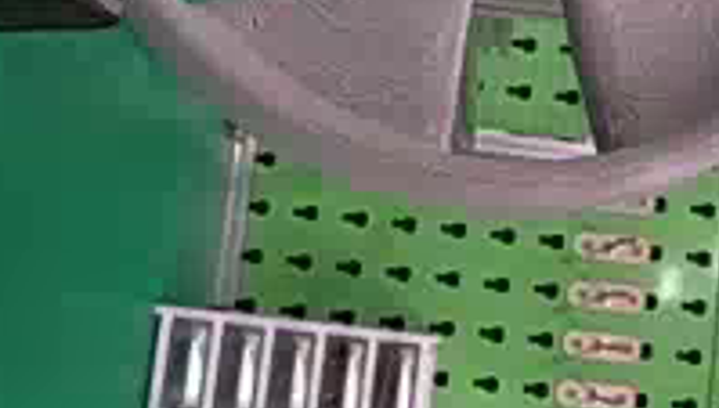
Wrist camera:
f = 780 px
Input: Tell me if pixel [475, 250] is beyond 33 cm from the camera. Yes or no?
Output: Yes
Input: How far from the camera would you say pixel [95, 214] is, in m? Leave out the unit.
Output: 0.555
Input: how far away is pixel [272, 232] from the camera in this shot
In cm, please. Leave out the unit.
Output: 81.6
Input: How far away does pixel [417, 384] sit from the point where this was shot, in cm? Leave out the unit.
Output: 62.2
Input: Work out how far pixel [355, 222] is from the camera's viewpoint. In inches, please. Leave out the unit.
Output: 32.3
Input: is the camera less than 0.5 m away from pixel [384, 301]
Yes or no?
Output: No
